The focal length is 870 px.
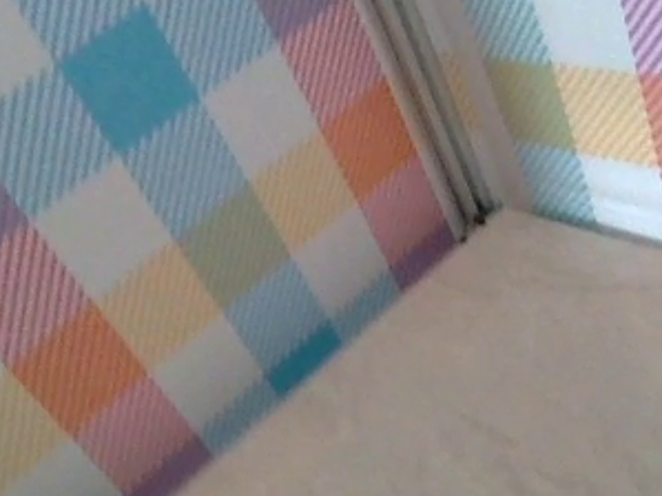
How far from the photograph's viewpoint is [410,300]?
0.832 metres

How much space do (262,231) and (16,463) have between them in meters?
0.297

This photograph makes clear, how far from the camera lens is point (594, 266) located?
0.754 meters

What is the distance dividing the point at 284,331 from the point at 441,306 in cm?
16.3

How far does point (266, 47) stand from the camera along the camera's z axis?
30.84 inches

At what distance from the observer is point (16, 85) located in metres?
0.677

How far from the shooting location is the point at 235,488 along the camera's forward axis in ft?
2.391

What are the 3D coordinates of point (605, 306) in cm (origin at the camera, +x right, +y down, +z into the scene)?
(22.8, 4.9, 71.0)

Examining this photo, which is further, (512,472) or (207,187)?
(207,187)

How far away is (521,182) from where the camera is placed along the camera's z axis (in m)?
0.864

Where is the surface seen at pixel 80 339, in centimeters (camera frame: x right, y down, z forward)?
(-21.2, 7.9, 74.9)

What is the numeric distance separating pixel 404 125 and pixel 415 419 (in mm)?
321

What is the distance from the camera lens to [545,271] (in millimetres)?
778

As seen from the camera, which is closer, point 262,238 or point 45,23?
point 45,23

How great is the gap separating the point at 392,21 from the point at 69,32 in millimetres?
293

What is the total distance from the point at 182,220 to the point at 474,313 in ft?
0.890

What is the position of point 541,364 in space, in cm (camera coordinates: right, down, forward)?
(17.0, 9.4, 69.0)

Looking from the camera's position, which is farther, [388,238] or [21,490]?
[388,238]

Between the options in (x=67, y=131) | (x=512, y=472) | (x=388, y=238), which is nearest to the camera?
(x=512, y=472)

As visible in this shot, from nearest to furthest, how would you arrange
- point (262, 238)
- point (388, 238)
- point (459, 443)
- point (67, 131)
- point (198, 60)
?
point (459, 443) < point (67, 131) < point (198, 60) < point (262, 238) < point (388, 238)

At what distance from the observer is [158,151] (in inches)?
29.51

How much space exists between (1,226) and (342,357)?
313mm

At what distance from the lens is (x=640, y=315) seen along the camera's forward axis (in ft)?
2.239
